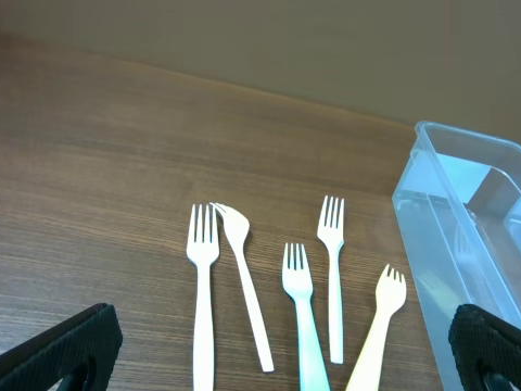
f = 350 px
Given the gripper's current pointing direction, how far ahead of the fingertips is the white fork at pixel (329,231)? 231 mm
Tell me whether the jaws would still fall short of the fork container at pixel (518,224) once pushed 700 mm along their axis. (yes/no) No
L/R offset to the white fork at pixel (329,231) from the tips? Right by 42 mm
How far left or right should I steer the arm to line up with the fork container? Right by 283 mm
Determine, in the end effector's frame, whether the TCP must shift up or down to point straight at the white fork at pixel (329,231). Down
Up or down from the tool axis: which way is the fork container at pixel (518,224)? Down
